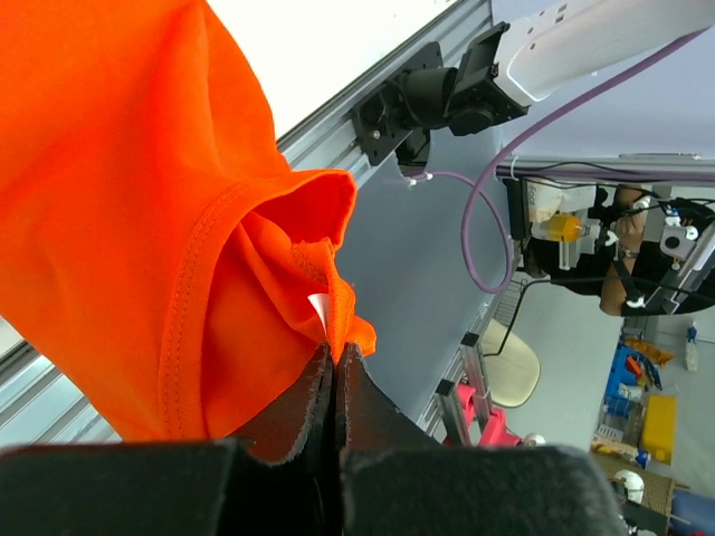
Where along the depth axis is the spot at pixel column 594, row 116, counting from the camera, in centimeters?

Approximately 68.2 cm.

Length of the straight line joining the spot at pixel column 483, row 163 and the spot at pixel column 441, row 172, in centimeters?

Roughly 16.6 cm in a straight line.

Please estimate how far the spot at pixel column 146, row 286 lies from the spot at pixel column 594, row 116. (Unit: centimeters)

Roughly 72.0 cm in a straight line.

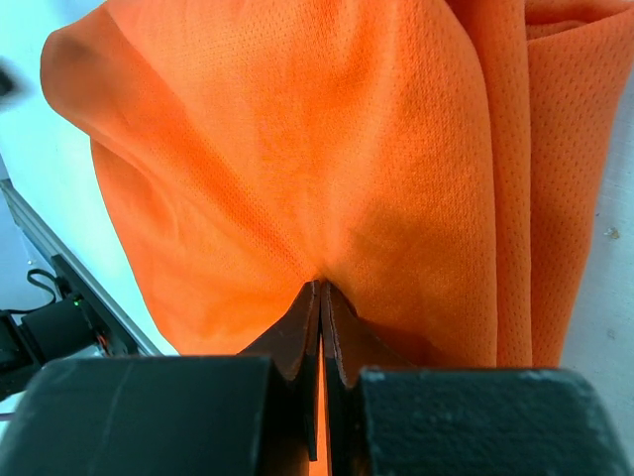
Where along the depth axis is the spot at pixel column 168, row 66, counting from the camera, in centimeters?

Approximately 13.4 cm.

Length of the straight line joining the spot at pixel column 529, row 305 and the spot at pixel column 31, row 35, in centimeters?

Roughly 36.1 cm in a straight line.

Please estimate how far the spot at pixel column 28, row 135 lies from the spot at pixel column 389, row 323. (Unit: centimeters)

Roughly 44.9 cm in a straight line.

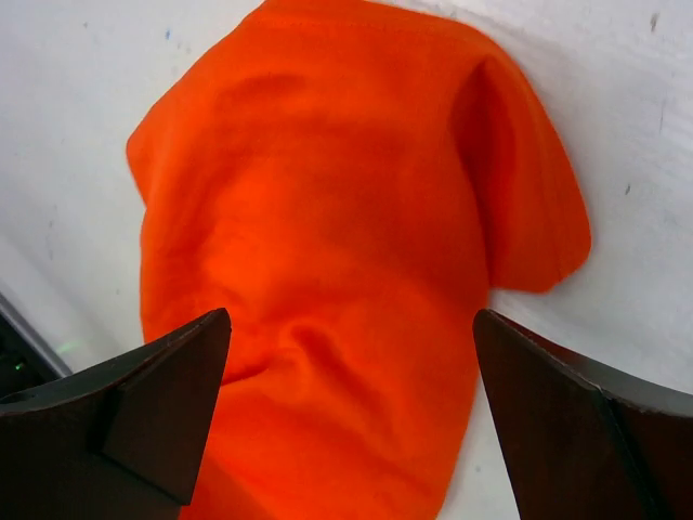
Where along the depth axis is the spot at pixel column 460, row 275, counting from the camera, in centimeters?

Approximately 18.1 cm.

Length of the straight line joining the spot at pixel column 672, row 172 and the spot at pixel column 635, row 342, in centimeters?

Roughly 6.5 cm in a straight line.

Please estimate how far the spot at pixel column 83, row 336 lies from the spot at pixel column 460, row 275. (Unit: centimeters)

Roughly 36.8 cm in a straight line.

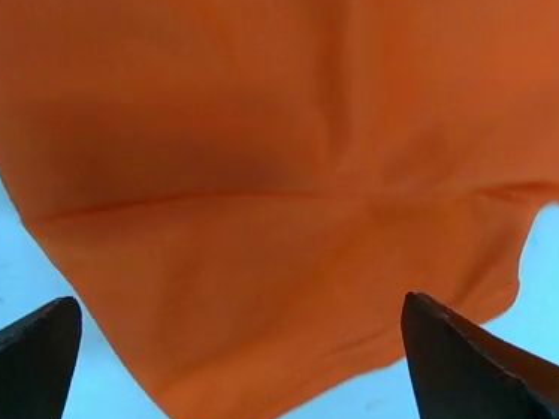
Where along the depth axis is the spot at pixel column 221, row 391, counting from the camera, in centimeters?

Approximately 23.5 cm.

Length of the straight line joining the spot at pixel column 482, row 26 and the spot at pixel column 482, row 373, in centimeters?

Roughly 13.3 cm in a straight line.

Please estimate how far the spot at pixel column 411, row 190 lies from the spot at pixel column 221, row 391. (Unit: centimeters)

Roughly 10.9 cm in a straight line.

